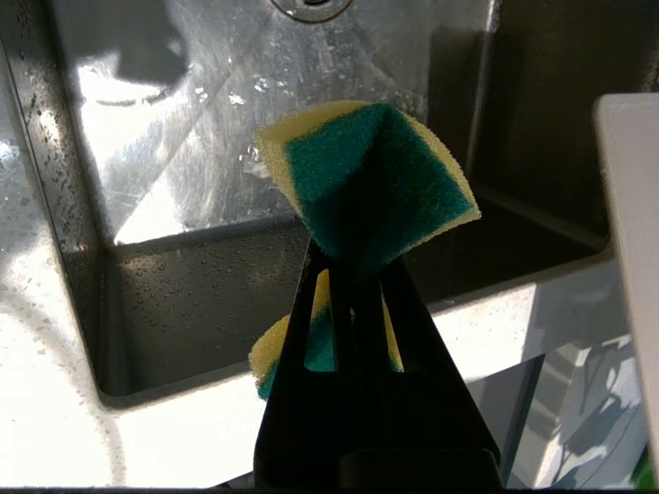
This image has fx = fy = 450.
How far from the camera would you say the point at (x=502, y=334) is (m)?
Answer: The point at (x=502, y=334) is at a depth of 0.429m.
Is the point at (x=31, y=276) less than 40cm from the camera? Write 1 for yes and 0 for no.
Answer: 1
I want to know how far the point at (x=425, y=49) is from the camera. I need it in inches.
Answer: The distance between the lens and the point at (x=425, y=49) is 21.2in.
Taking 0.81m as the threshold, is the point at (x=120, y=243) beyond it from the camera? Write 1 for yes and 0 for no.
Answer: 0
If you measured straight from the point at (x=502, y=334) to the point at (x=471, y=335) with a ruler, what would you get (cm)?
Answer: The point at (x=502, y=334) and the point at (x=471, y=335) are 4.2cm apart.
